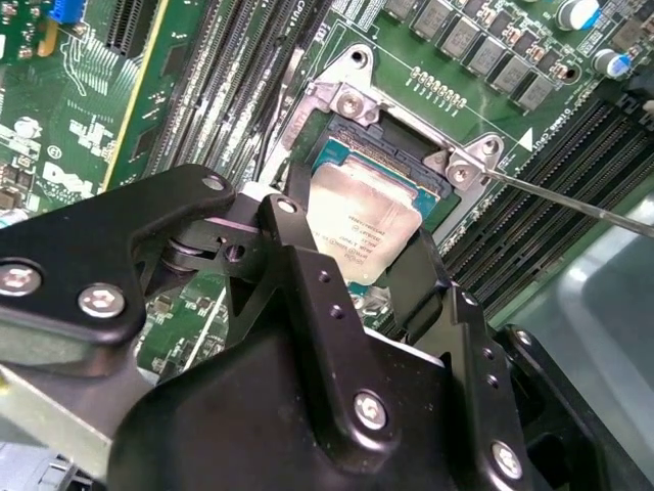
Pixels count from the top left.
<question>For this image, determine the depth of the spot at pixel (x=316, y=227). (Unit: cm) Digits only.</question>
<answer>14.5</answer>
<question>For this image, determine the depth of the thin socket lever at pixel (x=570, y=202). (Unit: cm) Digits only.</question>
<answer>10.7</answer>
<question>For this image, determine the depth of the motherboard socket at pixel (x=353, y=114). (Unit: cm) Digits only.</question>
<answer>13.5</answer>
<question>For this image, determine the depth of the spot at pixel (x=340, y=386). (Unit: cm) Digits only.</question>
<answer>6.3</answer>
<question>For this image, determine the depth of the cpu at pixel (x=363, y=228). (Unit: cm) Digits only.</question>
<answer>14.6</answer>
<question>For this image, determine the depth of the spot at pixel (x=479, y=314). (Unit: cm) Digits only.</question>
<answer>11.5</answer>
